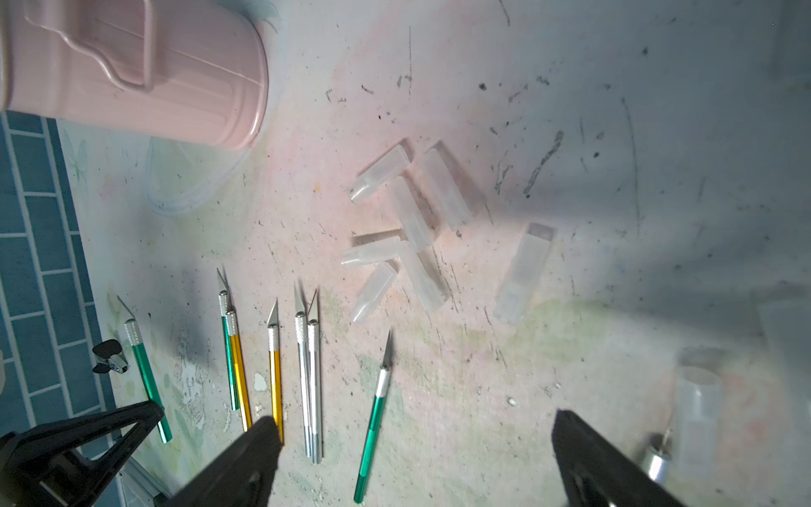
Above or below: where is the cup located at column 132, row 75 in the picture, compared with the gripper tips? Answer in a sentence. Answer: The cup located at column 132, row 75 appears above the gripper tips in the picture.
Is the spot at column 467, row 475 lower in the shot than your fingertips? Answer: Yes.
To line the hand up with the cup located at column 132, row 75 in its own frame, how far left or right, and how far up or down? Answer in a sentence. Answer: The alignment correction needed for the cup located at column 132, row 75 in the gripper's own frame is 5.7in left and 4.1in up.
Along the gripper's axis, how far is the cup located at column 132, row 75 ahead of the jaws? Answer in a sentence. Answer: The gripper's remaining advance to be level with the cup located at column 132, row 75 is 4.3in.
